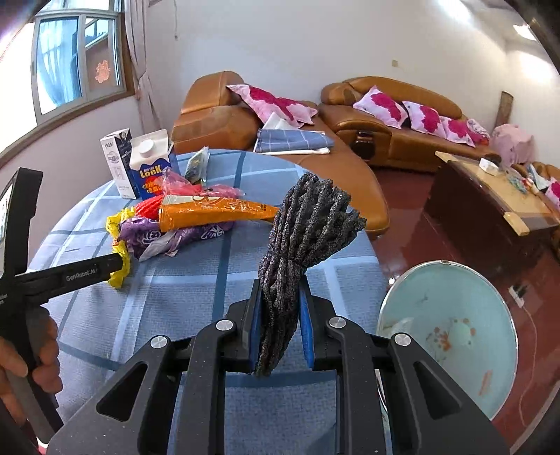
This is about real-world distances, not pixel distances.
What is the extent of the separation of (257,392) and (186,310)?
100 millimetres

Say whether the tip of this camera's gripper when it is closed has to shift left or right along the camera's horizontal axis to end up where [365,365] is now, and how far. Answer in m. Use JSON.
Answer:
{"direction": "right", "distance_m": 0.026}

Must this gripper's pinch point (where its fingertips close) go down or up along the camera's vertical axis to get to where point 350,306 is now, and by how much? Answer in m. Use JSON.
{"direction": "down", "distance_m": 0.029}

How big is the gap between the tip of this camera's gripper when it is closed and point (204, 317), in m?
0.090

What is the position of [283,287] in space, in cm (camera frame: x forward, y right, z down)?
(10.8, 0.3, 2.9)

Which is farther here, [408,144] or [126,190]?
[408,144]

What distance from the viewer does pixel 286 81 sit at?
1998 millimetres

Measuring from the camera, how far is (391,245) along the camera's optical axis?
1.074 m

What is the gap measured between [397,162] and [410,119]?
2.045ft

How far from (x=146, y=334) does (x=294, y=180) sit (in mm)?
291

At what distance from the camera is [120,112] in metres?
1.462

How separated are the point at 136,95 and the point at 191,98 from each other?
4.160 feet

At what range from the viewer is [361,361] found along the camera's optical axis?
0.055m

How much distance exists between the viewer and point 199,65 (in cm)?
178.2

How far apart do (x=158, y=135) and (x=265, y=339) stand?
0.343m

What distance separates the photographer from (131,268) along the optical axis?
0.218 meters

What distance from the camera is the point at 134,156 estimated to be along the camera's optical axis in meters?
0.284

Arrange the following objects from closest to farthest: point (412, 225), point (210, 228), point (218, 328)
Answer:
point (218, 328)
point (210, 228)
point (412, 225)

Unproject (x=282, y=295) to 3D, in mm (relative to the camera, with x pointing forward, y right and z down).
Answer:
(108, 3, 34)

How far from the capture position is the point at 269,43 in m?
1.693

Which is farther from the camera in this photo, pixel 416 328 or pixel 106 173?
pixel 106 173

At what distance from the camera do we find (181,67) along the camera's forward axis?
5.777 ft

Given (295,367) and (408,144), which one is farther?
(408,144)

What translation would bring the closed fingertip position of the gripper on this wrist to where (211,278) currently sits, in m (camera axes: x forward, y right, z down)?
(0.079, -0.067, 0.012)

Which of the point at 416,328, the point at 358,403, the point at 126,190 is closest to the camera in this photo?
the point at 358,403

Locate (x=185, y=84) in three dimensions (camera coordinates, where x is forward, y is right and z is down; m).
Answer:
(1.905, -1.052, -1.669)

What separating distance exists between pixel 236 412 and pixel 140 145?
36.8cm
